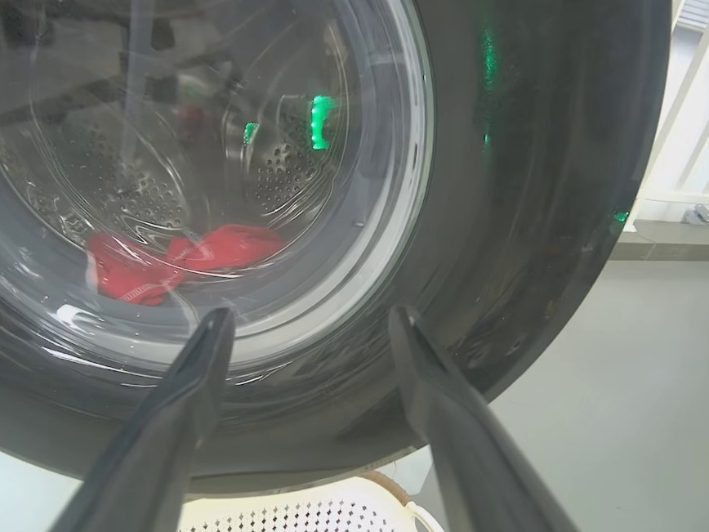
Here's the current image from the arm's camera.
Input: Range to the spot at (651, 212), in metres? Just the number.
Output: 1.716
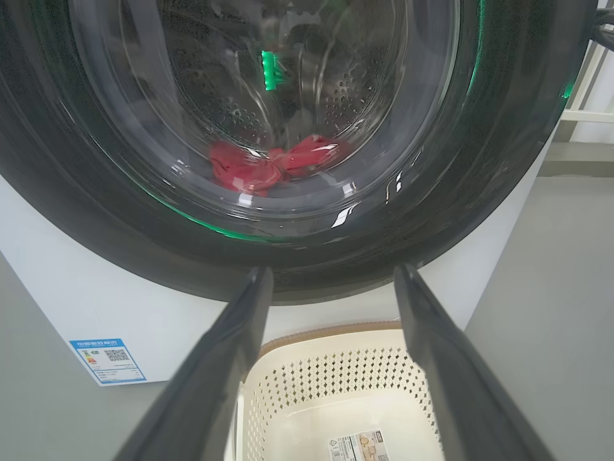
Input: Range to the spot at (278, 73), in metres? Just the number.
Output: 0.331
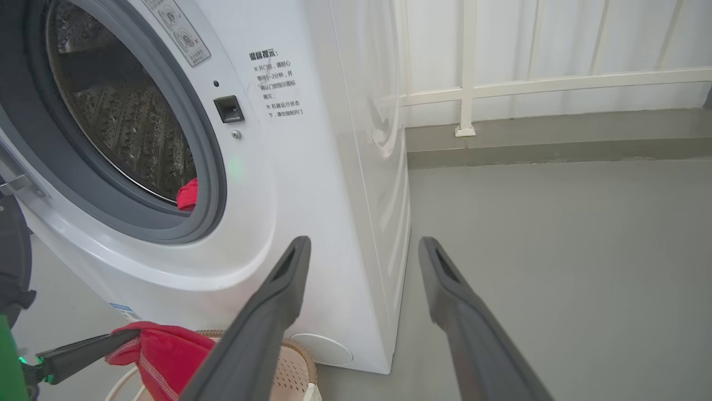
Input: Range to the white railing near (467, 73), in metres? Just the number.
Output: 0.972
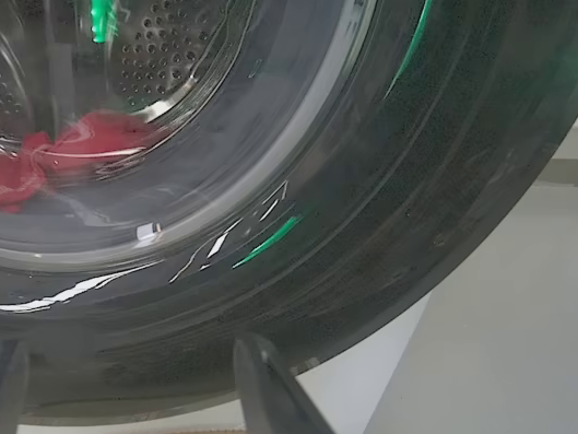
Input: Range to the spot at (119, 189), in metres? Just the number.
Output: 0.347
